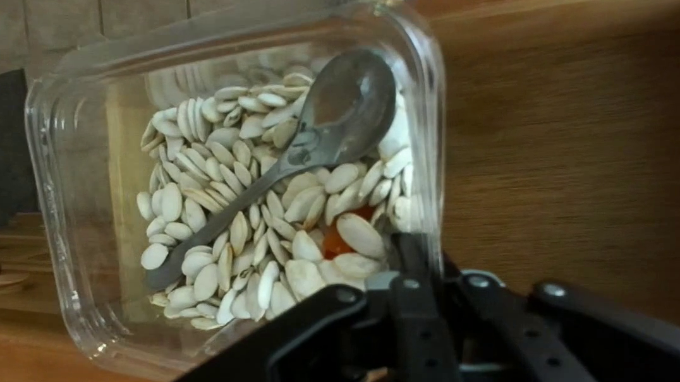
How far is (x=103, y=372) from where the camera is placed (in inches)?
10.32

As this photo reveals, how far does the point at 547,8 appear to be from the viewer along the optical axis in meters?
0.301

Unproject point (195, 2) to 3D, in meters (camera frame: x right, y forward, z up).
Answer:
(-0.397, 1.285, 0.518)

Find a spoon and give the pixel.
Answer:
(289, 161)

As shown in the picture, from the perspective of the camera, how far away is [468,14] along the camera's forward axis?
0.306 meters

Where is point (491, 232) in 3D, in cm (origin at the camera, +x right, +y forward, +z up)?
(14.0, 43.1, -3.8)

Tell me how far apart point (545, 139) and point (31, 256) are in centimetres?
85.3

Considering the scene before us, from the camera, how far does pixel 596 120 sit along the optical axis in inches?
15.51

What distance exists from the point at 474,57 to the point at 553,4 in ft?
0.435

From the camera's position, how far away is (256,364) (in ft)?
0.307

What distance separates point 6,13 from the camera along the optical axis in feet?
5.094

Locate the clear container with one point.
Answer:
[434, 132]

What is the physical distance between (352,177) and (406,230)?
0.030 meters

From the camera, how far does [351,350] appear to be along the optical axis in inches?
4.73

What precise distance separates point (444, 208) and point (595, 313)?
33.5 centimetres

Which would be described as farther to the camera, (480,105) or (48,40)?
(48,40)

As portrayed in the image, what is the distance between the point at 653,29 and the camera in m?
0.366

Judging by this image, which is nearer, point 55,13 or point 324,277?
point 324,277

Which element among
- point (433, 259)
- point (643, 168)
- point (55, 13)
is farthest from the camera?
point (55, 13)

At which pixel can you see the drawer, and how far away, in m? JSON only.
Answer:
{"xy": [565, 182], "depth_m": 0.407}
